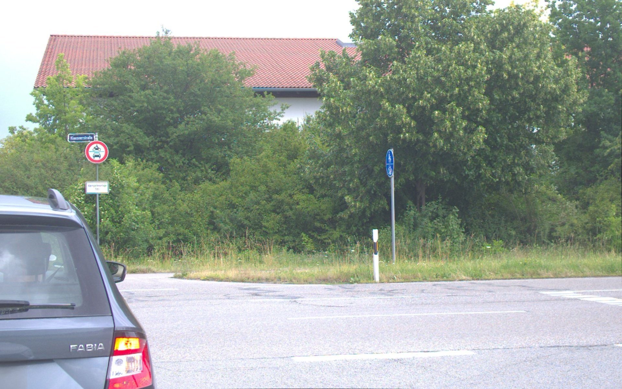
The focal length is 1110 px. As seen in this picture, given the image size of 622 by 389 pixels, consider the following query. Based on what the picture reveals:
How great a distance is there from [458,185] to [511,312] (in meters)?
16.7

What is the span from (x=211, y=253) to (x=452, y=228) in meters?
7.01

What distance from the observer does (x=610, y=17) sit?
37.6m

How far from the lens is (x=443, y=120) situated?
2912 cm

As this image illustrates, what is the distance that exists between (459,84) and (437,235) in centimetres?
438

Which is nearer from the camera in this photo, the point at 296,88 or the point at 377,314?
the point at 377,314

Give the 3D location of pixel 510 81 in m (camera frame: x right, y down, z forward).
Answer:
(5.35, -2.86, 29.42)

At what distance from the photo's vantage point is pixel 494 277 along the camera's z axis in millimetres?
21525

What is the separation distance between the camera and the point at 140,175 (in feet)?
105

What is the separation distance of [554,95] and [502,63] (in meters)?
1.91

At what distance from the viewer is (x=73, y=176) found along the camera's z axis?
34.0 metres

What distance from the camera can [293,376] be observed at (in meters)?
8.98

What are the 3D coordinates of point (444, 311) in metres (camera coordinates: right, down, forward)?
(1.78, 1.58, 14.62)

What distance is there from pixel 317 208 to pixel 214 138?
7.02 m

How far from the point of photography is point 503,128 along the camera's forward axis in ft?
98.6

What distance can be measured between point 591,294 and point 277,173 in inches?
677

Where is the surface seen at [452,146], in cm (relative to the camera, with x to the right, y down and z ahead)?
(370, -112, 2855)

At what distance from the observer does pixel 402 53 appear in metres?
30.0

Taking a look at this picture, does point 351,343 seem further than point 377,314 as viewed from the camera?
No

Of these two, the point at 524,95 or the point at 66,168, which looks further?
the point at 66,168

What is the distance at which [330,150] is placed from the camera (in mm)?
32962

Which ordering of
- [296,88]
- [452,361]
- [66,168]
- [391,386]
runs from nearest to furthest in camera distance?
[391,386]
[452,361]
[66,168]
[296,88]

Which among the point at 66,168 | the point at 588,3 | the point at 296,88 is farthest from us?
the point at 296,88
